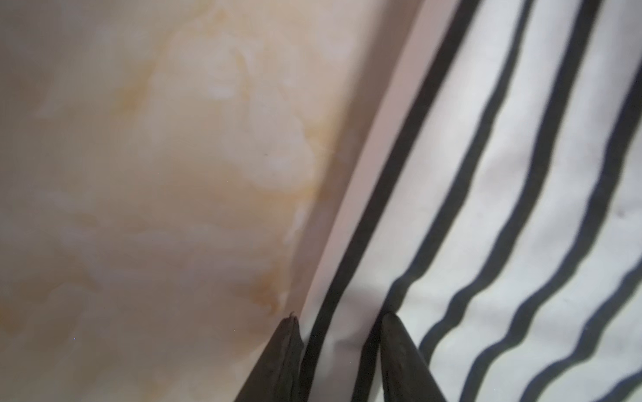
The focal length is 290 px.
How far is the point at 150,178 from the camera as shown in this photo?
95mm

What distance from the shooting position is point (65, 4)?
81 millimetres

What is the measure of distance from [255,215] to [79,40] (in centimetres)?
6.9

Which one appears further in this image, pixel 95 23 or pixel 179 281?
pixel 179 281

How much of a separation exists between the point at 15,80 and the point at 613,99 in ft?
0.520

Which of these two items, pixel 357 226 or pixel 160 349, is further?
pixel 160 349

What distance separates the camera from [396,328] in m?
0.089

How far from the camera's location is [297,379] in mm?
97

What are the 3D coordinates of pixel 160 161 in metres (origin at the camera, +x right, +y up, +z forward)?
(-0.050, 0.012, 0.094)

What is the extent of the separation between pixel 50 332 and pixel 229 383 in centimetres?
6.0

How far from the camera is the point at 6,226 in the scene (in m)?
0.095

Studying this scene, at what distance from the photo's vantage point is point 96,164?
92mm

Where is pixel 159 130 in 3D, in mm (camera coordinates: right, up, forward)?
(-50, 21, 91)

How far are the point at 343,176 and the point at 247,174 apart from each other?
0.032m

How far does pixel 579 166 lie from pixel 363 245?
0.060 m

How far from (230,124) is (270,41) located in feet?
0.089

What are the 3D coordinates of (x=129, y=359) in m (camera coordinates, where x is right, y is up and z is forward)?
(-0.066, -0.050, 0.110)

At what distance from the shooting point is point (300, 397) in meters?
0.093

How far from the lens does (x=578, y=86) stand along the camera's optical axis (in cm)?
6.4

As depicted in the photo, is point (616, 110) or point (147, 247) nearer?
point (616, 110)

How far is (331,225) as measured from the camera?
10.4 centimetres
